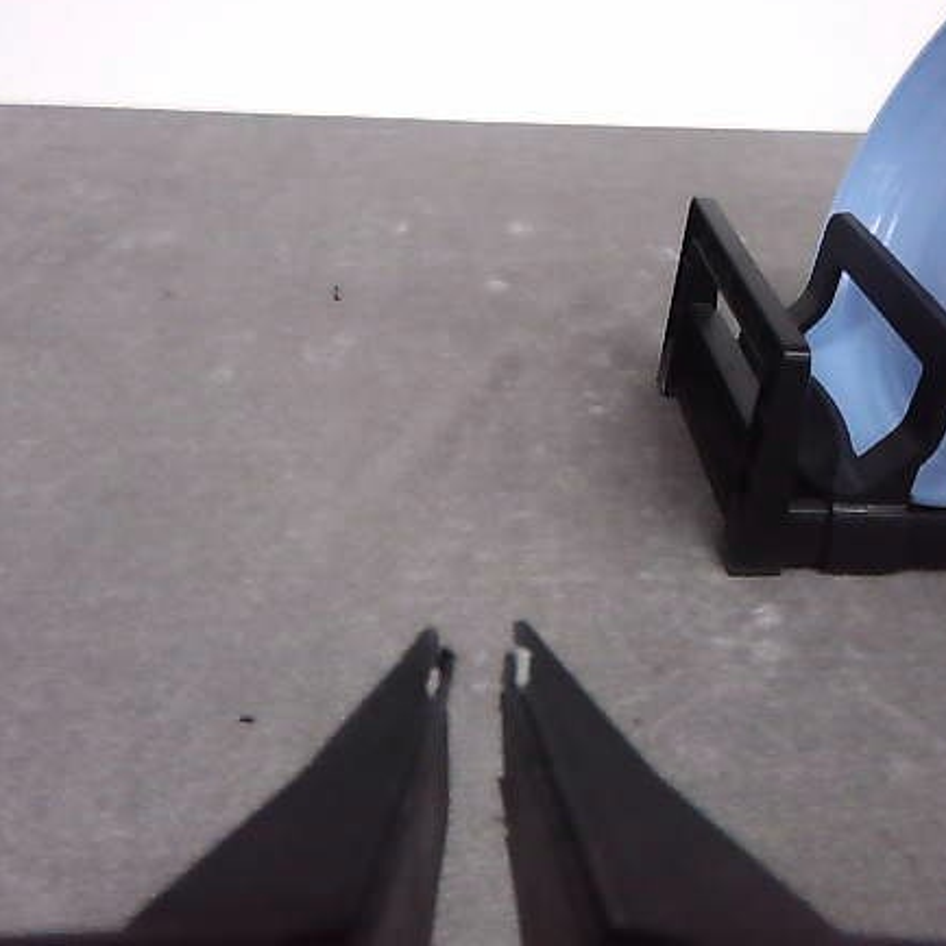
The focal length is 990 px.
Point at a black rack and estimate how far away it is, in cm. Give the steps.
Location: (805, 504)
Endpoints: (902, 267), (902, 567)
Size in pixels = 567 - 267 = 300 px
Physical size: about 9.6 cm
Distance from the camera = focal length * physical size / size in pixels = 990 * 9.6 / 300 = 31.7 cm
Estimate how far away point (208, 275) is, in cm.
47.8
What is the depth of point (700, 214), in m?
0.364
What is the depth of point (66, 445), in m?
0.354
